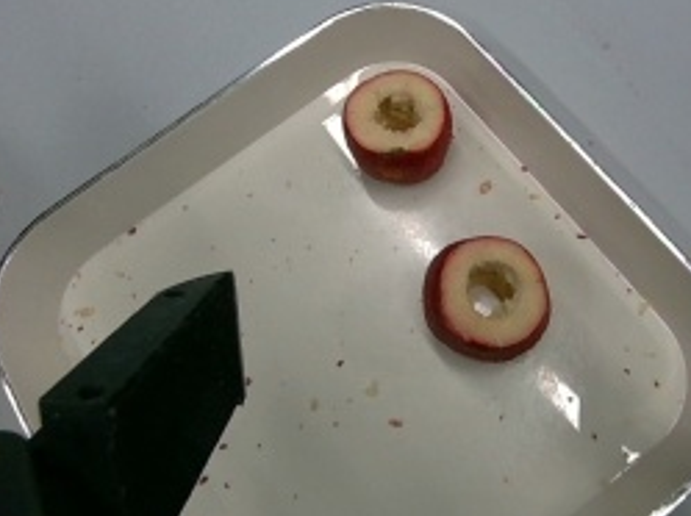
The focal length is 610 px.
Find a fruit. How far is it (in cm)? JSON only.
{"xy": [484, 289], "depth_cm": 15.8}
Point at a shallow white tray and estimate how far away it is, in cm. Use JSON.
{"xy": [420, 470], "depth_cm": 14.8}
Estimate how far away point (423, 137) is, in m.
0.15
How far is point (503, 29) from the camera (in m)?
0.19
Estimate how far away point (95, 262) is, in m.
0.17
